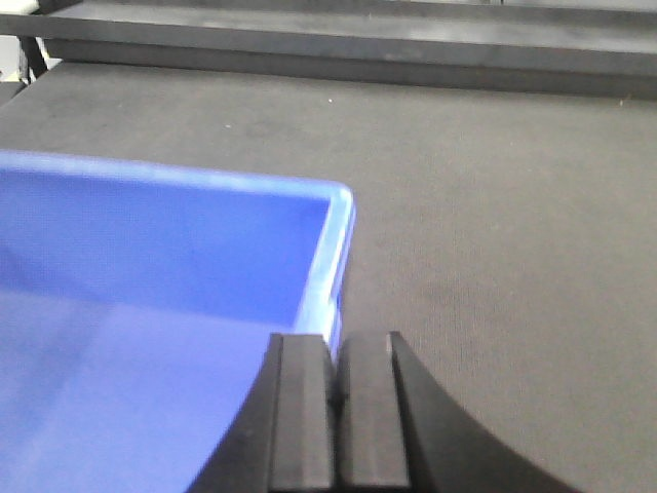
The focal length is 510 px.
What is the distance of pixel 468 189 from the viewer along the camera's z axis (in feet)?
2.252

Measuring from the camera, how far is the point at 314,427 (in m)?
0.085

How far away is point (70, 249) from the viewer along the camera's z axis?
0.473 m

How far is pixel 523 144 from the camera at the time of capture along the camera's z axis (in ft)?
2.511

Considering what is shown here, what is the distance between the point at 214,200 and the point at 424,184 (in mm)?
366

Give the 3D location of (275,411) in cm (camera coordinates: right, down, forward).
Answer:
(-0.9, 3.2, 9.0)

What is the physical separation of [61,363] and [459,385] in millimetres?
365

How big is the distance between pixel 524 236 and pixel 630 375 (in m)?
0.194

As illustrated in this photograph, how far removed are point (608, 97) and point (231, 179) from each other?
29.17 inches

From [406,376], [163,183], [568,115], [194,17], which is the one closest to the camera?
[406,376]

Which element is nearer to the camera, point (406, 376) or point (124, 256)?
point (406, 376)

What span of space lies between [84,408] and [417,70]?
2.356ft

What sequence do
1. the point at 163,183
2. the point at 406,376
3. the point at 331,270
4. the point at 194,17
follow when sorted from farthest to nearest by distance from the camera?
the point at 194,17, the point at 163,183, the point at 331,270, the point at 406,376

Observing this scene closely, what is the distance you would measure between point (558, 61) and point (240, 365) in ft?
2.346

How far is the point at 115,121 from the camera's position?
2.707ft

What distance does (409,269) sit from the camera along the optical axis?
1.889ft

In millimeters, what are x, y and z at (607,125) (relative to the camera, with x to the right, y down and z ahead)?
(436, -162, 802)

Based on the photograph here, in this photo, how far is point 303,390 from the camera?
9.4 cm

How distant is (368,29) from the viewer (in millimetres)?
969

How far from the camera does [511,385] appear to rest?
1.533ft

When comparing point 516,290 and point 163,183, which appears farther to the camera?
point 516,290

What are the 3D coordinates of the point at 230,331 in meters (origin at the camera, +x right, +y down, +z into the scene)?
(-0.094, 0.098, 0.490)

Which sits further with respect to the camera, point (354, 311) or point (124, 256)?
point (354, 311)
